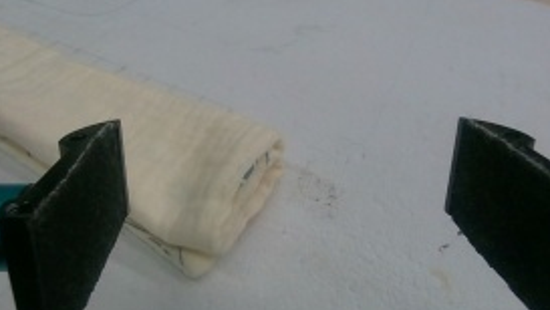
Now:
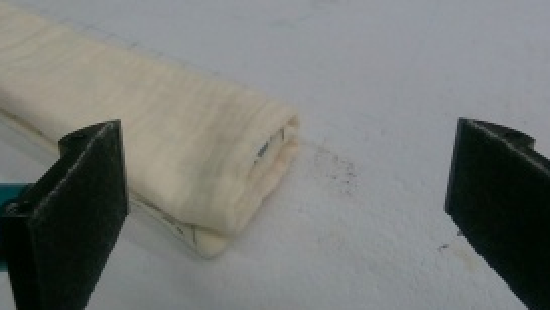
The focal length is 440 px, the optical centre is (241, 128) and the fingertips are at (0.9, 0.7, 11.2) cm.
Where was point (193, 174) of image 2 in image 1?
[181, 196]
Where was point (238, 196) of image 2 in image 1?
[225, 217]
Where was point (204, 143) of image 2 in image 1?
[192, 166]
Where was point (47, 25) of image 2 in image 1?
[38, 47]
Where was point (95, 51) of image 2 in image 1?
[85, 74]
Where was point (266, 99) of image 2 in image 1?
[252, 123]
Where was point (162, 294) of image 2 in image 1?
out of view
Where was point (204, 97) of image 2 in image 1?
[192, 121]
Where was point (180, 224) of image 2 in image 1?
[167, 246]
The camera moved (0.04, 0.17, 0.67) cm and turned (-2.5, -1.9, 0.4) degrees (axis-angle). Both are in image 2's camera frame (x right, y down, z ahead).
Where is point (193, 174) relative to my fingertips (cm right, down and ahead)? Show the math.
Match in image 1: (181, 196)
Lens distortion: small
With the camera's turn undone = (181, 196) rotated by (2.5, 1.9, -0.4) degrees = (197, 177)
Parallax in x = 197 − 193 = 4 px, too small to triangulate
Estimated depth ≈ 17.3 cm
Right of the camera = (x − centre x) × depth ÷ focal length = (193 − 241) × 17.3 ÷ 440 = -1.9 cm
Down from the camera = (y − centre y) × depth ÷ focal length = (174 − 128) × 17.3 ÷ 440 = 1.8 cm
Offset = (right, down, depth) − fingertips = (-1.9, 1.8, 17.3) − (0.9, 0.7, 11.2) = (-2.8, 1.1, 6.1) cm
Would closing now pinch that exact spot? no
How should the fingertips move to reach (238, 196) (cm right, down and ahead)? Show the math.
Match in image 1: (225, 217)
Lens distortion: small
With the camera's turn undone = (225, 217) rotated by (2.5, 1.9, -0.4) degrees = (240, 197)
Parallax in x = 240 − 238 = 2 px, too small to triangulate
Estimated depth ≈ 15.7 cm
Right of the camera = (x − centre x) × depth ÷ focal length = (238 − 241) × 15.7 ÷ 440 = -0.1 cm
Down from the camera = (y − centre y) × depth ÷ focal length = (196 − 128) × 15.7 ÷ 440 = 2.4 cm
Offset = (right, down, depth) − fingertips = (-0.1, 2.4, 15.7) − (0.9, 0.7, 11.2) = (-1.0, 1.7, 4.5) cm
Would closing now pinch that exact spot? no
